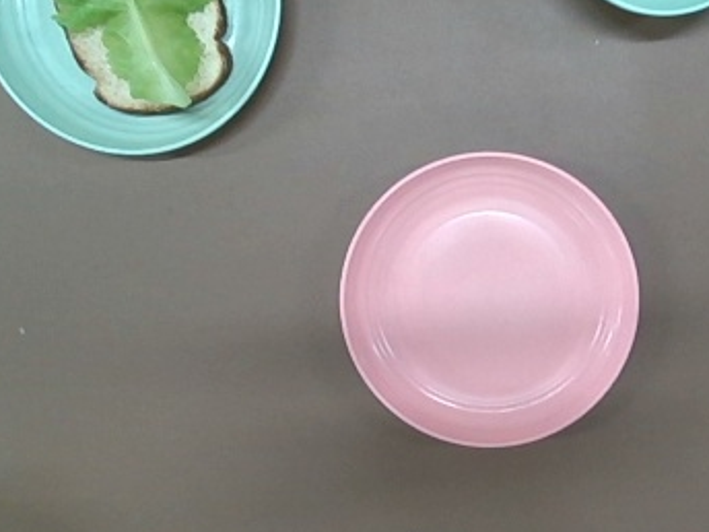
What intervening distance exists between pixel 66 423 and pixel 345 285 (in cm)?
23.3

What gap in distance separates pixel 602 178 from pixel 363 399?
227 mm

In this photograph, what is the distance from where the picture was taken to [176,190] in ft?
1.88

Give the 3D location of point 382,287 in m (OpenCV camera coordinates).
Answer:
(0.020, 0.015, 0.548)

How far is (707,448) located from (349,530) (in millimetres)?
264

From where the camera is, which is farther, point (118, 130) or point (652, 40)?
point (118, 130)

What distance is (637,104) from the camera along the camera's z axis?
1.688 feet

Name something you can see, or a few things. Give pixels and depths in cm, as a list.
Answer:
- pale pink plate [489,300]: 54.4 cm

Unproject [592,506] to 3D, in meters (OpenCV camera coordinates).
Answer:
(0.170, 0.172, 0.552)

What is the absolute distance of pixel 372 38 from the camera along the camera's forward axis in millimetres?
539

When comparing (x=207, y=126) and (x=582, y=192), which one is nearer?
(x=582, y=192)

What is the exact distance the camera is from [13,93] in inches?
21.99

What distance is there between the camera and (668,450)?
538mm

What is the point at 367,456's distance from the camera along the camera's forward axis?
0.57 meters

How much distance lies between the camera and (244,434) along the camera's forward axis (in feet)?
1.93

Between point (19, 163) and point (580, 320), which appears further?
point (19, 163)

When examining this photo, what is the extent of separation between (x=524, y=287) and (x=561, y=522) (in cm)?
17.4

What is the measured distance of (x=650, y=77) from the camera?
0.51 metres
